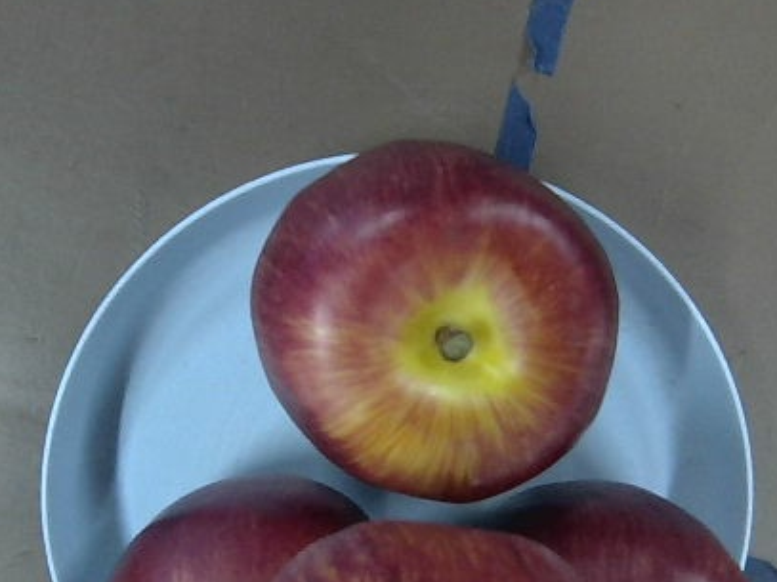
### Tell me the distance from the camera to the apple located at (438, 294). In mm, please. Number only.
168

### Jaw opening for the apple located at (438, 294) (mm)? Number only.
75

